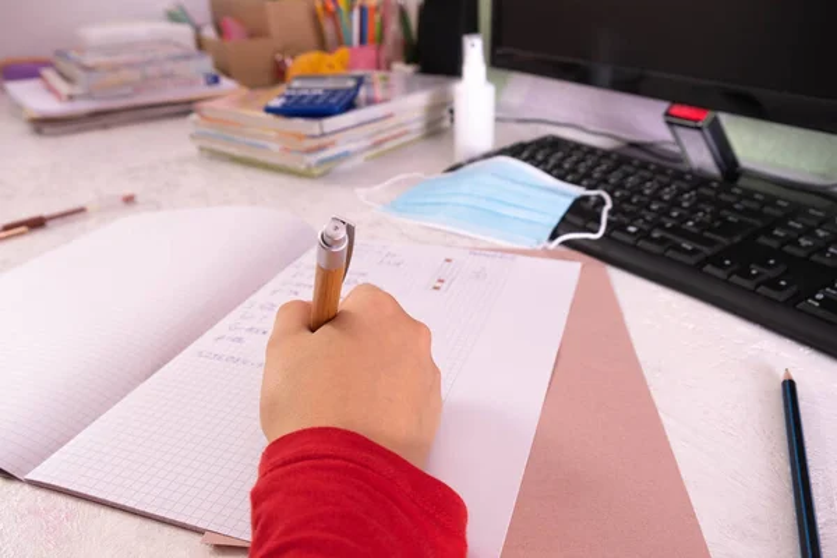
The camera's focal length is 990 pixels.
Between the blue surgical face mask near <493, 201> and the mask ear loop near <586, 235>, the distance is 93 millimeters.
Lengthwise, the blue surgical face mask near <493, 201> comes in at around 171 millimeters.
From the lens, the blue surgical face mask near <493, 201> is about 768 millimeters away.
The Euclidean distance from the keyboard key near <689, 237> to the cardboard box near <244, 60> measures 695 millimeters.
